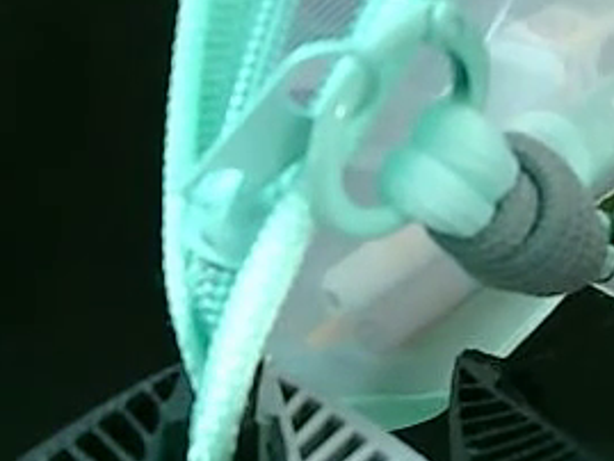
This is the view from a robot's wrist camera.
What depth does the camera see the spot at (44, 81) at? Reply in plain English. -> 32.4 centimeters from the camera.
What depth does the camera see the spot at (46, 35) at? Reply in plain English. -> 32.4 centimeters from the camera.
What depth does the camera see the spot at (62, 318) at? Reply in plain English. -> 32.5 centimeters from the camera.
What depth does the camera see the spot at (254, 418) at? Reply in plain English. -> 12.6 centimeters from the camera.
